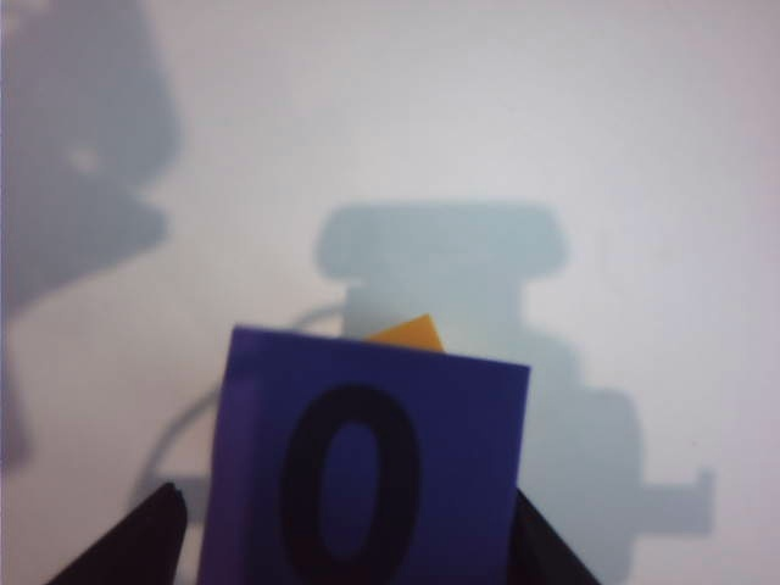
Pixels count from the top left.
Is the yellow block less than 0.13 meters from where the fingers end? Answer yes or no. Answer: yes
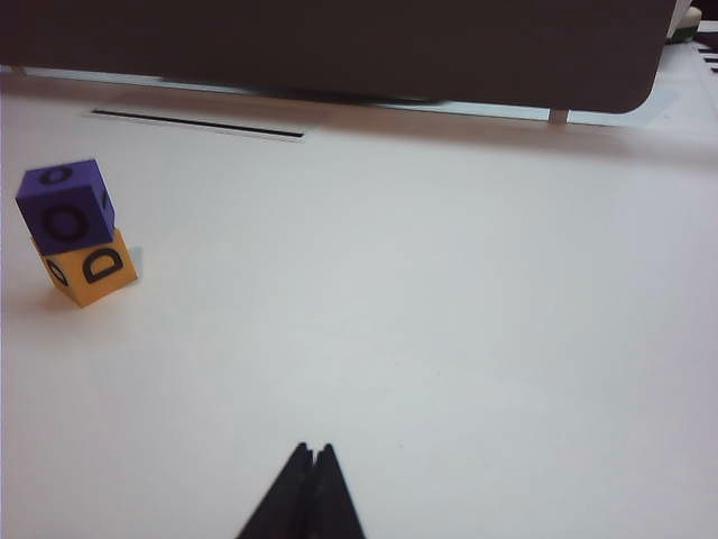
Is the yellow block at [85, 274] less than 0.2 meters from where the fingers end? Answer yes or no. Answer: no
